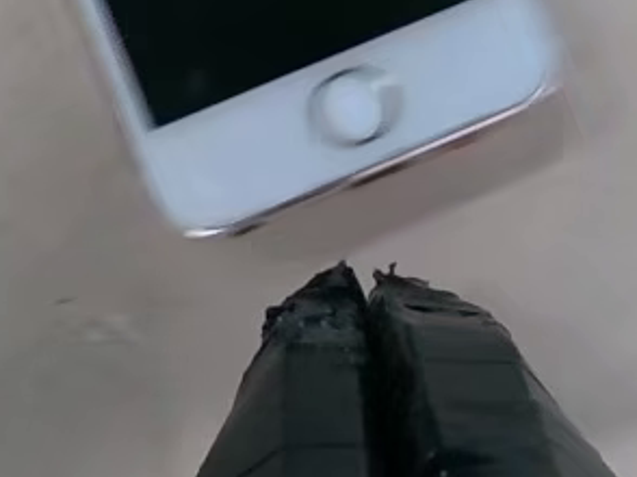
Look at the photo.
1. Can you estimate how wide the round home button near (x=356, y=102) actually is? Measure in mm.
12 mm
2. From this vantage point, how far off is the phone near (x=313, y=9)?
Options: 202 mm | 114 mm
114 mm
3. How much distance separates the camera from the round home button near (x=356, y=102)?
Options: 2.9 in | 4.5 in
4.5 in
